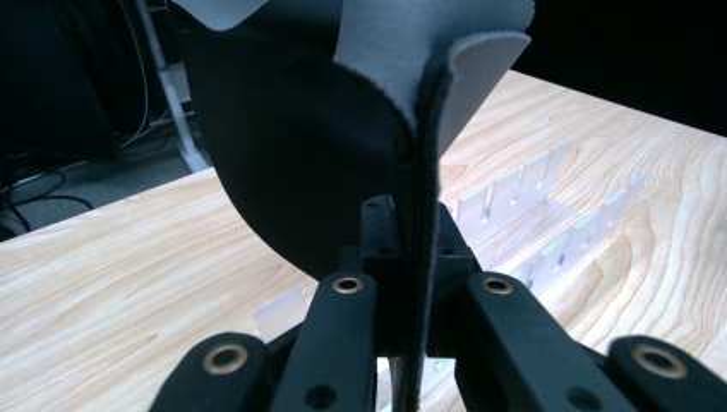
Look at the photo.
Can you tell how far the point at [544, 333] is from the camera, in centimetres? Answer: It's 6.1 cm away.
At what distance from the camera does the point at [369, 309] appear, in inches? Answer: Somewhere near 2.6 in.
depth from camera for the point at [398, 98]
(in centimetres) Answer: The point at [398, 98] sits about 6.6 cm away.
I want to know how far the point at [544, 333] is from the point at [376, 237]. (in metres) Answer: I'd say 0.042 m.
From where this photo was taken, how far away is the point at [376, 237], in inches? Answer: About 3.5 in from the camera.
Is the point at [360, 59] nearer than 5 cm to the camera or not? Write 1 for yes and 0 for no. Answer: 0
